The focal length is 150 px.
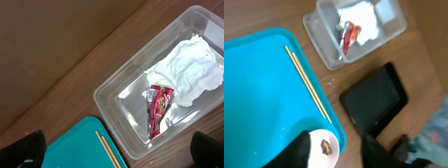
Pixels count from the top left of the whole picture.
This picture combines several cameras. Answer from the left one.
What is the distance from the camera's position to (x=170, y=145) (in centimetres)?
37.9

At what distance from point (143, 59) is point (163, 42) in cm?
6.3

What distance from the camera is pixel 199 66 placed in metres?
0.36

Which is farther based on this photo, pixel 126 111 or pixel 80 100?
pixel 80 100

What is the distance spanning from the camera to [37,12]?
0.35 m

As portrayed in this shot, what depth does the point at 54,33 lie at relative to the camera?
41.4cm

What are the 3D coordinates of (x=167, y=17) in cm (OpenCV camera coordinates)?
(16.6, -20.1, 44.5)

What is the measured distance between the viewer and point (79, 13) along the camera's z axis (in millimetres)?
402

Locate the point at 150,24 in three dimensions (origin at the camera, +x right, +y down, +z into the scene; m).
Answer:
(0.120, -0.185, 0.465)

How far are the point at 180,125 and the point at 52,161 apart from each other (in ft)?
1.42

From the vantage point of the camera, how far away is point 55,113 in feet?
1.84

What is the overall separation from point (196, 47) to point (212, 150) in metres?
0.37

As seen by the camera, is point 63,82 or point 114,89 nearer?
point 114,89

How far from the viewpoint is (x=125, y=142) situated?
35.0 centimetres

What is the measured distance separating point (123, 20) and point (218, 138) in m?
0.43

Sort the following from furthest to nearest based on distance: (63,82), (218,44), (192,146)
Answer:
(63,82)
(218,44)
(192,146)

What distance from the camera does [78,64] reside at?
557 mm

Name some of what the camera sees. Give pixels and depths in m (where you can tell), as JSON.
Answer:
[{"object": "napkin", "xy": [191, 75], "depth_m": 0.360}, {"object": "clear tub", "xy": [119, 100]}, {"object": "red wrapper", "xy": [157, 108], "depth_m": 0.357}]
